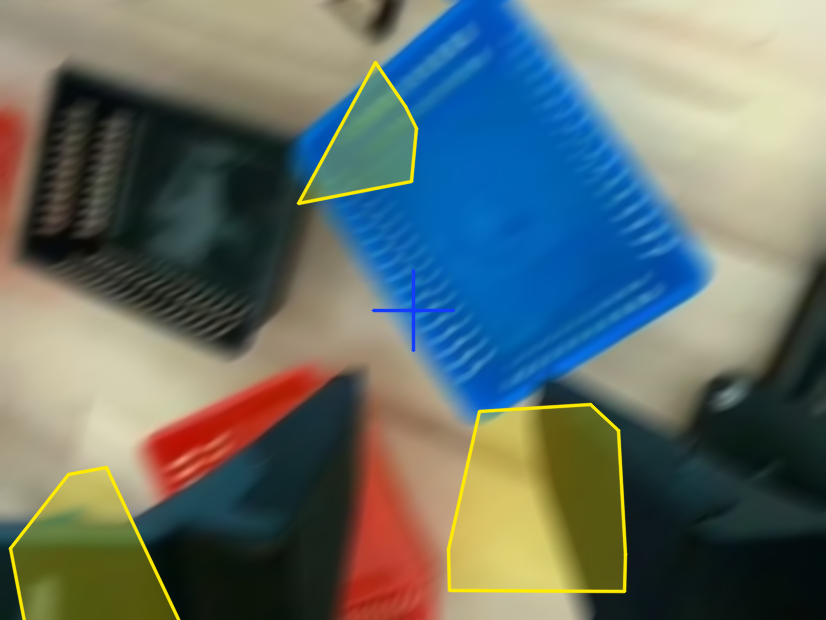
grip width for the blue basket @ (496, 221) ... 11.7 centimetres.
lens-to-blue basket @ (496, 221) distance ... 31.4 centimetres.
